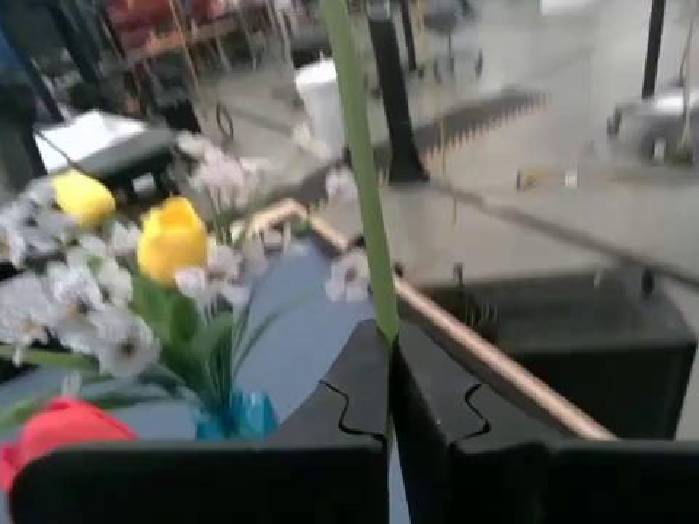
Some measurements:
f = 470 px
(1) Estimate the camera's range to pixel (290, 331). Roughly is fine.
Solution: 25 inches.
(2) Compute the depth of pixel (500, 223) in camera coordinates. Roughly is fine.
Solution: 92 inches.
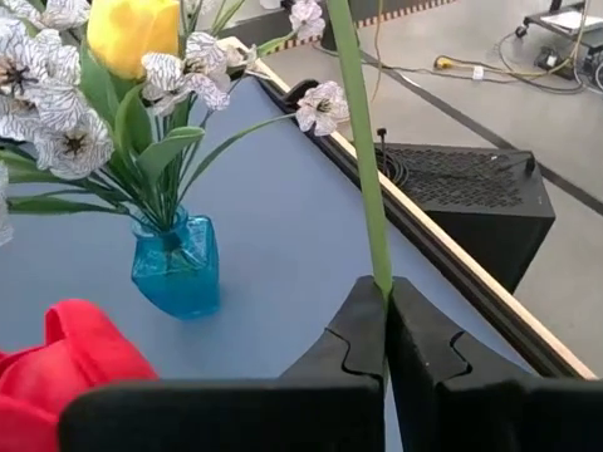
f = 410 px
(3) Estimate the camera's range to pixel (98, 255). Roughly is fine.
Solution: 19 inches.
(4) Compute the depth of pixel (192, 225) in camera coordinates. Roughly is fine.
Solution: 15 inches.
